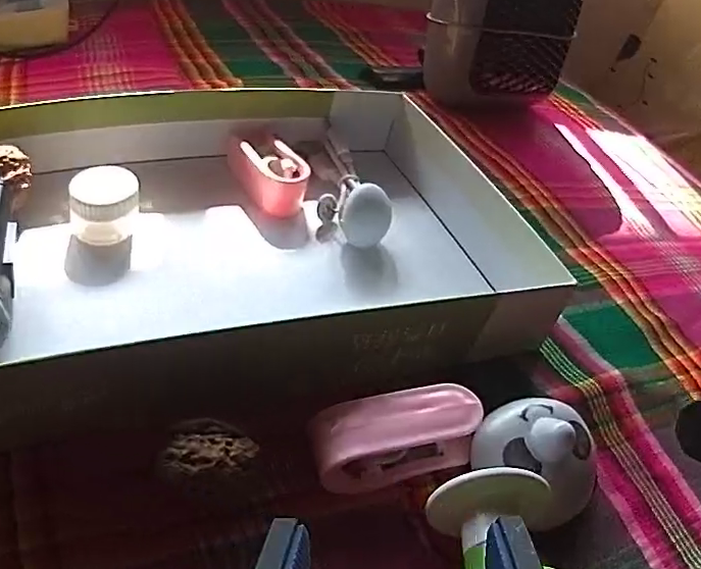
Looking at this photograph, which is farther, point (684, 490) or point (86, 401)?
point (684, 490)

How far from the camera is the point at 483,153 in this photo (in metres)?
0.366

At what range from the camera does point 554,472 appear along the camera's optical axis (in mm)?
170

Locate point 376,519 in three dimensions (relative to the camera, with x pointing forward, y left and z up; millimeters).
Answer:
(166, -7, -65)

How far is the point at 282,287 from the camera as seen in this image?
0.231 metres

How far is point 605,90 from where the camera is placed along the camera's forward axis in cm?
77.7

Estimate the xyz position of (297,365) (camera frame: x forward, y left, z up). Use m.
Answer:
(0.180, 0.015, -0.023)

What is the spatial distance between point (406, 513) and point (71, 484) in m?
0.095

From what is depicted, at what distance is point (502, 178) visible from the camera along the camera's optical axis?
0.344 metres

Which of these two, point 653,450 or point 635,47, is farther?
point 635,47

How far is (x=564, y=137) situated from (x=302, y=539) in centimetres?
39.2

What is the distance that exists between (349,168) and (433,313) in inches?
4.69

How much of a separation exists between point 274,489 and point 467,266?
0.138m

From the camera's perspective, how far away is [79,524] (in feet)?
0.475

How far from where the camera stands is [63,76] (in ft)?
1.123

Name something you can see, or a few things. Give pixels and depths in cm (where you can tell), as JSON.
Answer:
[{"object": "green-and-white spool", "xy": [471, 529]}, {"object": "open grey box", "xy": [191, 386], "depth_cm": 16.8}, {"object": "pink case", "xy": [395, 432], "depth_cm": 16.3}, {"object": "pink clip", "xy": [272, 172], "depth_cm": 27.1}, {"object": "white round toy", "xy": [538, 458]}, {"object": "white jar", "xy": [103, 203], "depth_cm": 21.7}]

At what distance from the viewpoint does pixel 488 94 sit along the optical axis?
40.0 cm

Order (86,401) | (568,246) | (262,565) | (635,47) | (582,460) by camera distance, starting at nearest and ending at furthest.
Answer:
1. (262,565)
2. (86,401)
3. (582,460)
4. (568,246)
5. (635,47)
